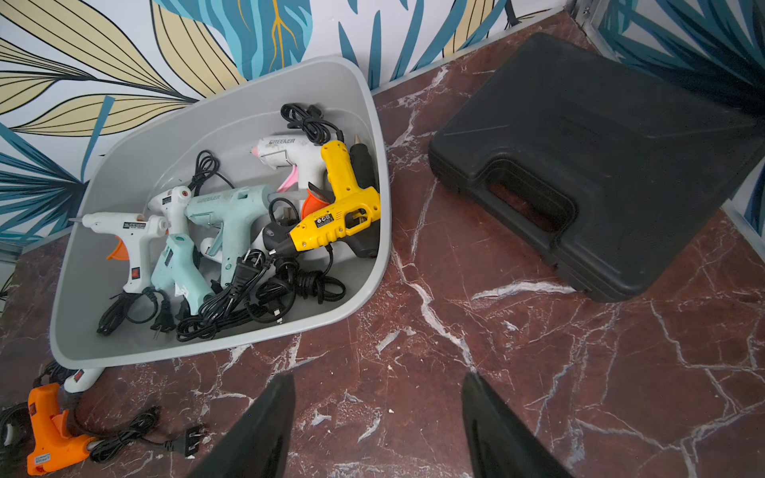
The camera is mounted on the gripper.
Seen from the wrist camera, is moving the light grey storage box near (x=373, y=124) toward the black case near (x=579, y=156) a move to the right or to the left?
right
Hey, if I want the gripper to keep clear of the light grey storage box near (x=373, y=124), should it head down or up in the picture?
down
